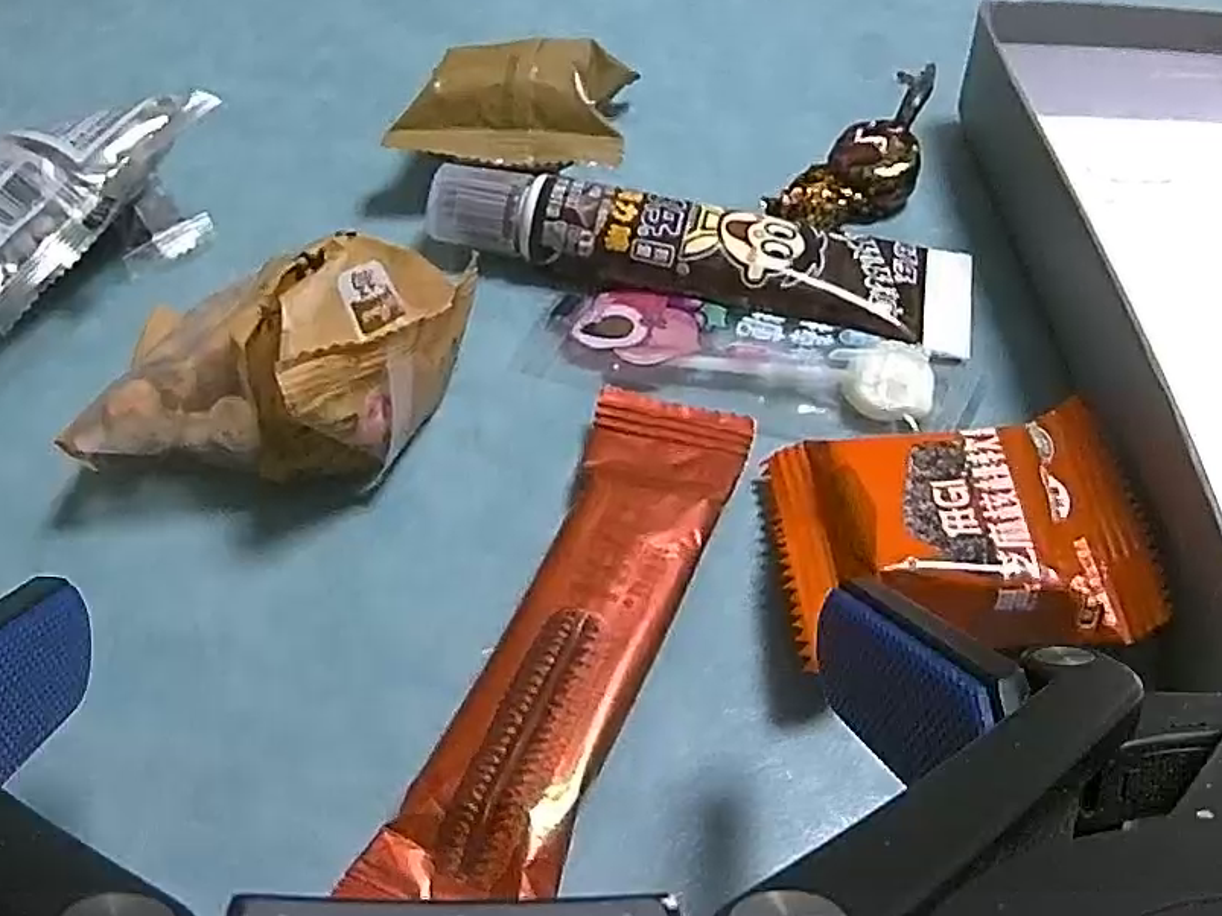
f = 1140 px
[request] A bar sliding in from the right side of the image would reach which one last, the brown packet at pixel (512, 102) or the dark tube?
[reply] the brown packet
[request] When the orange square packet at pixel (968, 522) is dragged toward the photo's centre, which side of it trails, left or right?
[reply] right
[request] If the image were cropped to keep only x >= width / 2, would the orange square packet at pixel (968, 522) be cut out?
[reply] no
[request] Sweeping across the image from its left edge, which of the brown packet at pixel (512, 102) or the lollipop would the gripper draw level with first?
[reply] the brown packet
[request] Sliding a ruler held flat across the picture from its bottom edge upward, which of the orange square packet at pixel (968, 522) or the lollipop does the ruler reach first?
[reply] the orange square packet
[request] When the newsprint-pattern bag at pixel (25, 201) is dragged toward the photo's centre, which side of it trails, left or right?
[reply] left
